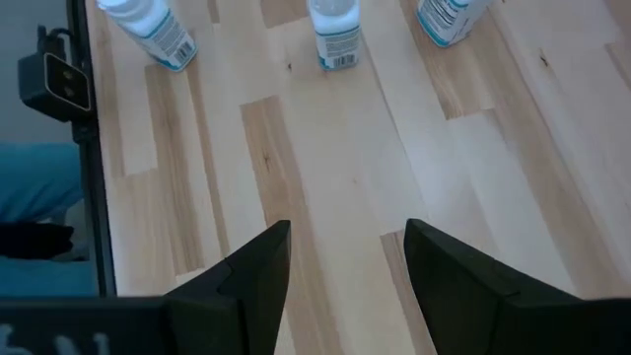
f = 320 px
Would the spot at column 267, row 83 be farther from the viewpoint than the spot at column 472, row 240? True or false? -> True
What's the distance from my viewpoint to the spot at column 372, row 285? Tell me briefly. -> I'd say 0.256 meters.
Tell me if the spot at column 352, row 23 is beyond 0.5 meters from the camera. True or false? -> False
Is the separation between the spot at column 374, row 115 and the camera under 0.2 meters? True or false? -> False
How much distance separates the camera from the spot at column 523, row 227? Tell me briefly. -> 0.254 meters or so.
